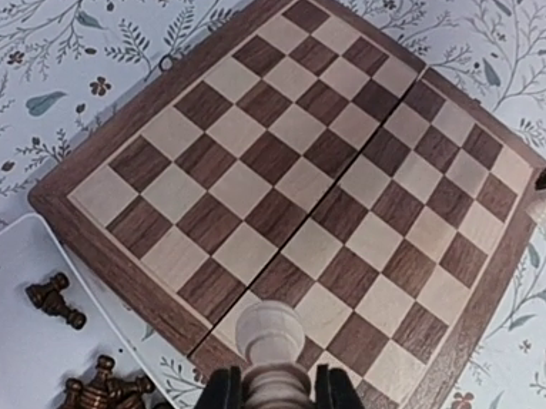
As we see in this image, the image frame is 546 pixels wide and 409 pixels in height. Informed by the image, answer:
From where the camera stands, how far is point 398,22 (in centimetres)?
42.1

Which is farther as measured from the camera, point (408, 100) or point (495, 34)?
point (495, 34)

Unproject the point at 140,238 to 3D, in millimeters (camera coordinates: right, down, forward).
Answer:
(-80, 22, 286)

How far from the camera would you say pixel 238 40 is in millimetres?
353

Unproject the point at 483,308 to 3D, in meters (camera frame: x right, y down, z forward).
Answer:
(0.142, 0.074, 0.306)

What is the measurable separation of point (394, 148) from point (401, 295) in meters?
0.105

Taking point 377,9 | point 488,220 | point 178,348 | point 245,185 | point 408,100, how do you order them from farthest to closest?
point 377,9 → point 408,100 → point 488,220 → point 245,185 → point 178,348

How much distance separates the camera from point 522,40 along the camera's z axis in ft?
1.463

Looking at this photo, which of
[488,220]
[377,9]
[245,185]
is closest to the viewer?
[245,185]

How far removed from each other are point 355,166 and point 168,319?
0.521ft

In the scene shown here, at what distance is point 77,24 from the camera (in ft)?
1.192

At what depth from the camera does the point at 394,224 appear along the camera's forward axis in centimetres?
31.7

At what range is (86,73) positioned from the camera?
34.9 cm

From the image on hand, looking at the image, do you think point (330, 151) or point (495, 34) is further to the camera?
point (495, 34)

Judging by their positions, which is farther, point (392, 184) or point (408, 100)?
point (408, 100)

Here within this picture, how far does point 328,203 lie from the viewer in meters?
0.315

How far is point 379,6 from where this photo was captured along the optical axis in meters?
0.425

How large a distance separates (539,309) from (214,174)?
269 mm

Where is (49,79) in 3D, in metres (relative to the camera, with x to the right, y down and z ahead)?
(-0.175, -0.094, 0.341)

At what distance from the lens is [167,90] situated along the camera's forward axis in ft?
1.072

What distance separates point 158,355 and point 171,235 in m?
0.076

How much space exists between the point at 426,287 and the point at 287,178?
116 millimetres

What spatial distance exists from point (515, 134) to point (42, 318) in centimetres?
37.8
